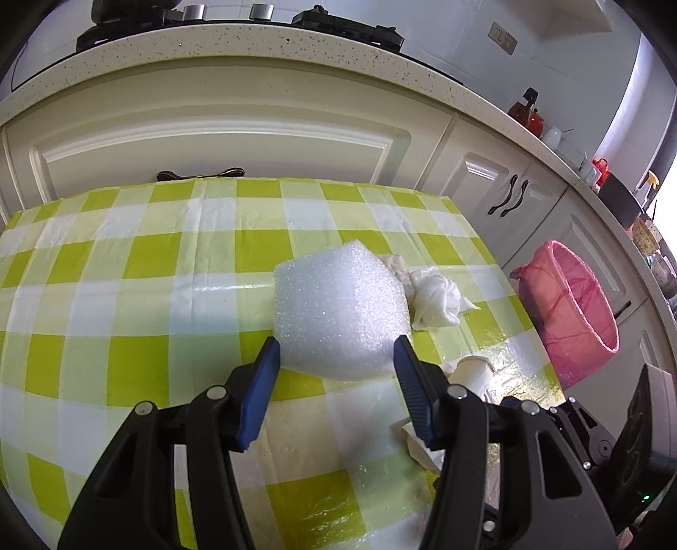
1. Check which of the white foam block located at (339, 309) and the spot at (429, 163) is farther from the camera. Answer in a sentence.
When the white foam block located at (339, 309) and the spot at (429, 163) are compared by camera distance, the farther is the spot at (429, 163).
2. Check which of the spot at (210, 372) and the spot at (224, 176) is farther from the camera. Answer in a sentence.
When the spot at (210, 372) and the spot at (224, 176) are compared by camera distance, the farther is the spot at (224, 176).
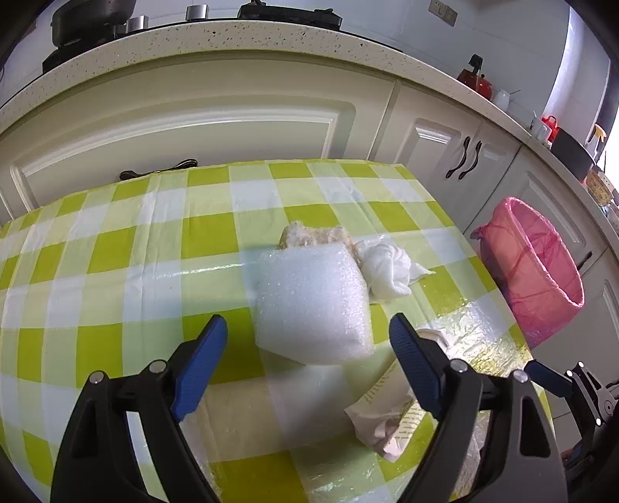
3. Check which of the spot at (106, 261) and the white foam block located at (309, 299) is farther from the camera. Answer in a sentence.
When the spot at (106, 261) and the white foam block located at (309, 299) are compared by camera distance, the farther is the spot at (106, 261).
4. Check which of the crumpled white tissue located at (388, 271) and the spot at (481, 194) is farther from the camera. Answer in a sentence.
When the crumpled white tissue located at (388, 271) and the spot at (481, 194) are compared by camera distance, the farther is the spot at (481, 194).
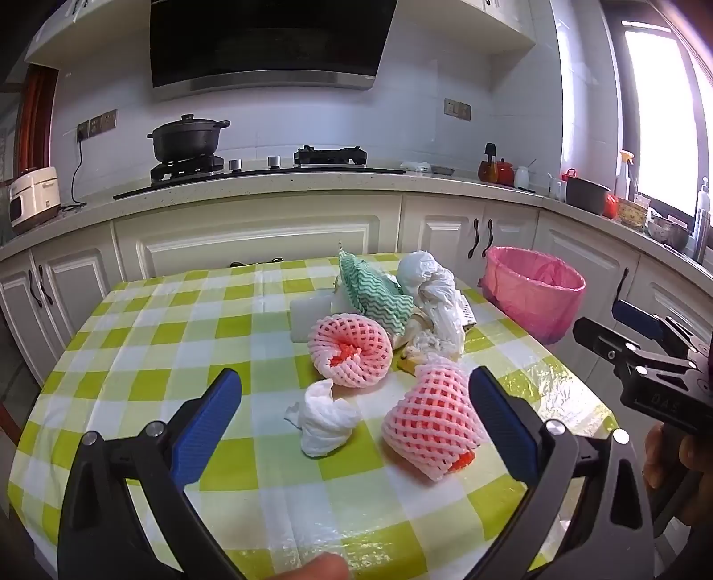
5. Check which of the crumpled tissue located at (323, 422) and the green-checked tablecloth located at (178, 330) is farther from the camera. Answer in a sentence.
When the crumpled tissue located at (323, 422) and the green-checked tablecloth located at (178, 330) are compared by camera distance, the farther is the green-checked tablecloth.
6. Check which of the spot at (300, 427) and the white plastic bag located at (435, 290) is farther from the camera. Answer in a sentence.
When the spot at (300, 427) and the white plastic bag located at (435, 290) are compared by camera distance, the farther is the white plastic bag located at (435, 290).
